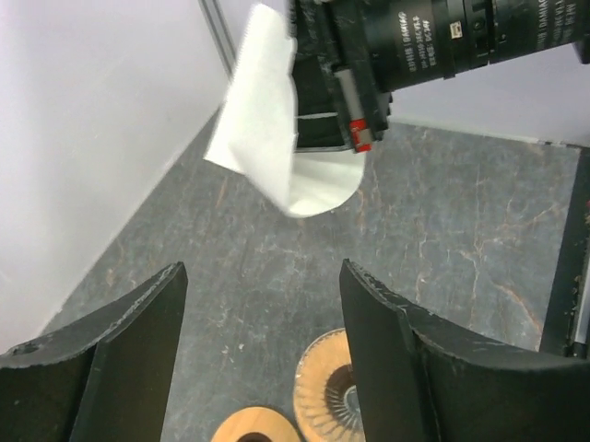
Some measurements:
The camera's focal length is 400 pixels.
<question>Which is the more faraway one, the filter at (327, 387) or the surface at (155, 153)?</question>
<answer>the surface at (155, 153)</answer>
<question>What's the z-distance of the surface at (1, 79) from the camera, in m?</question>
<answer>approx. 0.523m</answer>
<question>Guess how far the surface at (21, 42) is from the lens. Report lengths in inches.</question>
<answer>approx. 21.0in</answer>
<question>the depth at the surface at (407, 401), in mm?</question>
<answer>approx. 83mm</answer>
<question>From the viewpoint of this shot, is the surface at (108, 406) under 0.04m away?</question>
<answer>no</answer>
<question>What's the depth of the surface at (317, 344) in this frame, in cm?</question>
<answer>approx. 40.8cm</answer>
